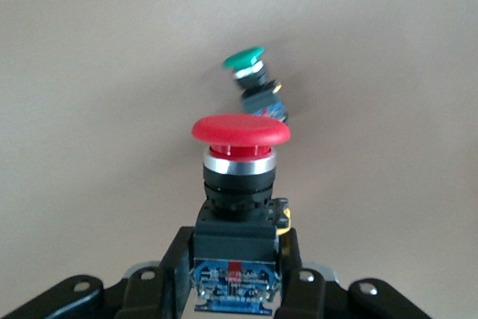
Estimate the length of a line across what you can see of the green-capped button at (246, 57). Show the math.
Actual span: about 3.6 cm
Opposite edges: (224, 65), (262, 53)
Span in pixels = sqrt((262 - 224)^2 + (65 - 53)^2) = 40 px
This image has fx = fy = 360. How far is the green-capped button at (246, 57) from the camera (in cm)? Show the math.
Distance from the camera = focal length * actual span / span in pixels = 360 * 3.6 / 40 = 32.4 cm
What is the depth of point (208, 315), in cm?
42.6
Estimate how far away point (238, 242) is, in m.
0.139
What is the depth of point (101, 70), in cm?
34.5
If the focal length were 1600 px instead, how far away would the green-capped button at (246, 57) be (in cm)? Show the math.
Distance from the camera = focal length * actual span / span in pixels = 1600 * 3.6 / 40 = 144.0 cm
